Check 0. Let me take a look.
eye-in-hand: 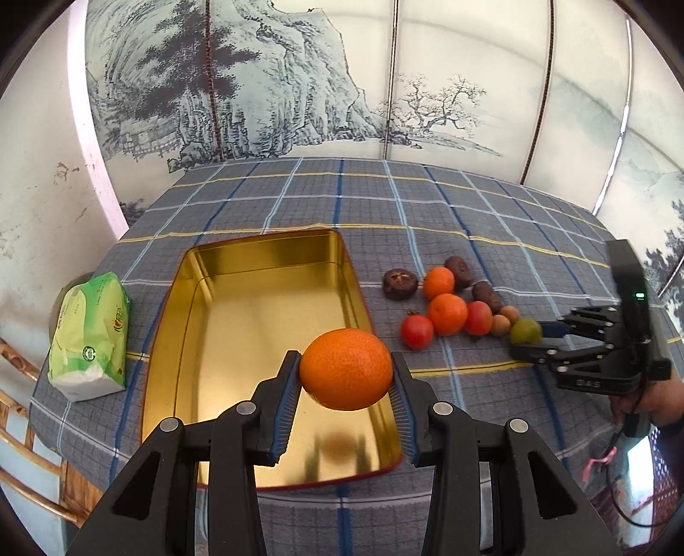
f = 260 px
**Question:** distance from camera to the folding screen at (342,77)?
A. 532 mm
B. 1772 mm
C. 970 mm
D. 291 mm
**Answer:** A.

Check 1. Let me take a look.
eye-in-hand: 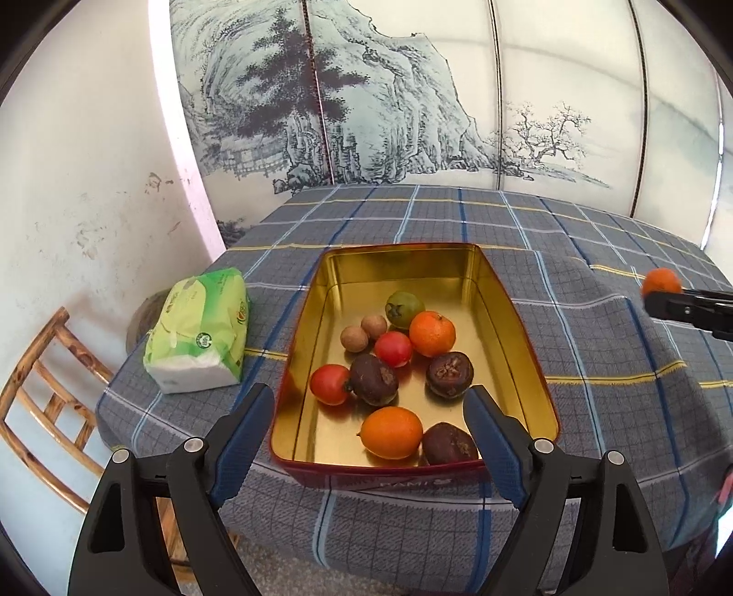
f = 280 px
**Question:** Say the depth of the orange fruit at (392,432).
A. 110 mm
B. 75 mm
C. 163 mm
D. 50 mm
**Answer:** C.

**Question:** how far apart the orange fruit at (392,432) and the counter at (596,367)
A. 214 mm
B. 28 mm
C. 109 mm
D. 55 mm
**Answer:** A.

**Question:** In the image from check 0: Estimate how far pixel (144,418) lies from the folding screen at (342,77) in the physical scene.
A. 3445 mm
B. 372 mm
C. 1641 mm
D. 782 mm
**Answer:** D.

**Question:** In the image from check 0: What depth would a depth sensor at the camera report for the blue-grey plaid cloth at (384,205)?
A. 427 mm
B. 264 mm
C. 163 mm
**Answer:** A.

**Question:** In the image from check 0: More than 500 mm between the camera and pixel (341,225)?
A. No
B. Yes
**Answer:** A.

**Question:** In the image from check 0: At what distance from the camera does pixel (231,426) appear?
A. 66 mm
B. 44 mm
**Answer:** A.

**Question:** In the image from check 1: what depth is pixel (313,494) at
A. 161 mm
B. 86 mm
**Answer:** A.

